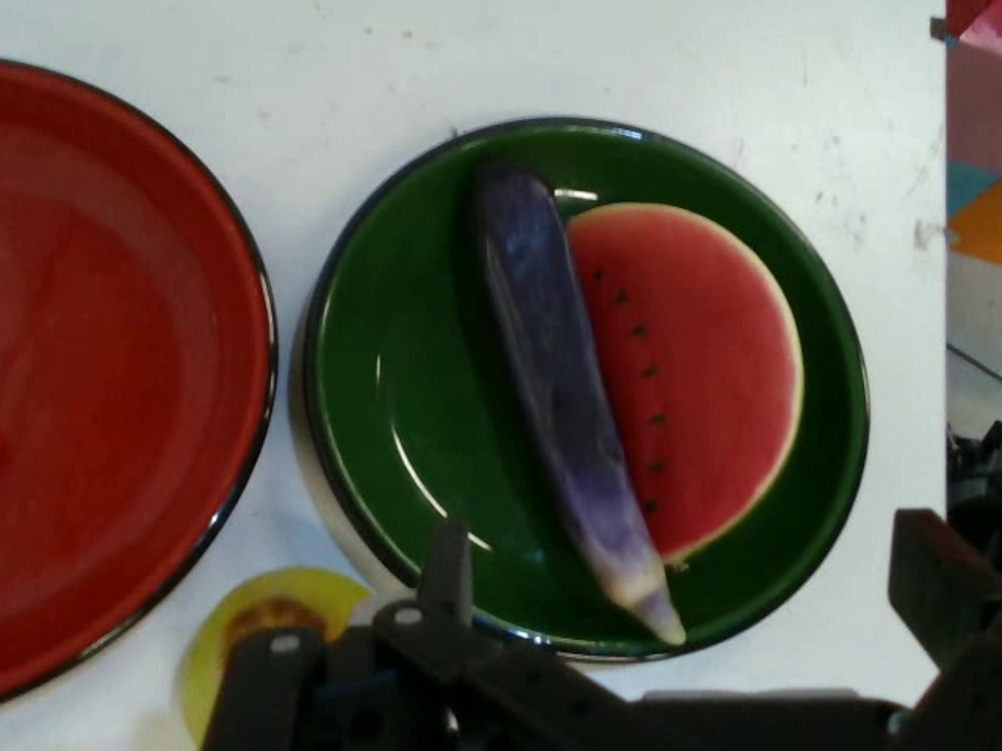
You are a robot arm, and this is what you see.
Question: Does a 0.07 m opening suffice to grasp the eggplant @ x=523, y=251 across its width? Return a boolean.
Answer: true

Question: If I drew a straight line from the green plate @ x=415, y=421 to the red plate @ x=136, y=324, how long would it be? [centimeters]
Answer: 11.2 cm

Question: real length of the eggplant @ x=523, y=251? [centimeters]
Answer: 18.1 cm

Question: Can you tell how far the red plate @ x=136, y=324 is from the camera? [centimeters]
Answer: 36.5 cm

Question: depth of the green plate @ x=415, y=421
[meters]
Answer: 0.372 m

